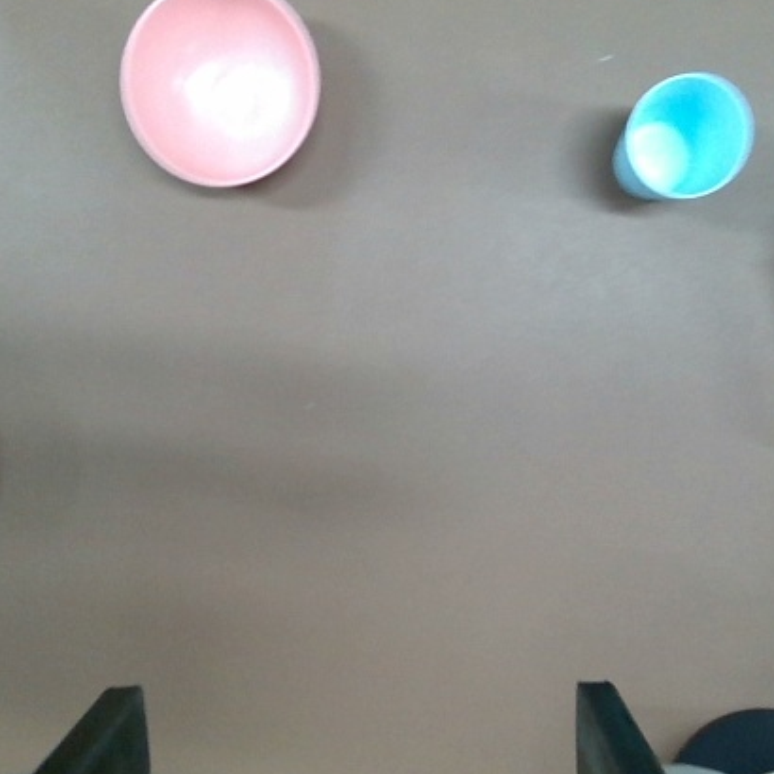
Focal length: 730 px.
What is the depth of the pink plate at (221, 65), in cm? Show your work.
Physical span ≈ 14.1 cm
Opposite edges: (121, 81), (318, 81)
Span in the image = 318 - 121 = 197 px
Depth = focal length × physical span / span in the image = 730 × 14.1 / 197 = 52.2 cm
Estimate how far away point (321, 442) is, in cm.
59.1
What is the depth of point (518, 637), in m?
0.607
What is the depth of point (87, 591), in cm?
62.0
